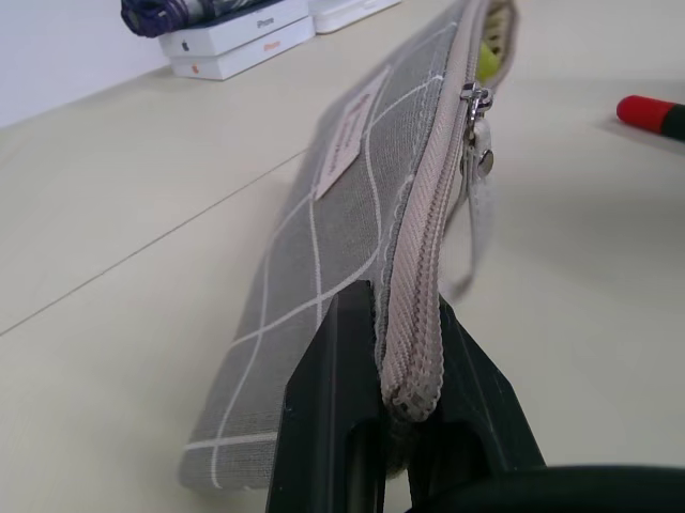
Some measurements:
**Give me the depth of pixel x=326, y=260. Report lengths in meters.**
0.130 m

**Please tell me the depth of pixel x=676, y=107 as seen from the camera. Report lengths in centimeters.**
23.6 cm

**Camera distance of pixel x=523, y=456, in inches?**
2.2 in

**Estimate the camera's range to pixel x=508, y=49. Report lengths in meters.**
0.150 m

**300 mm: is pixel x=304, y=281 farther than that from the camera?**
no

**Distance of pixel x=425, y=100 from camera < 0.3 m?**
yes

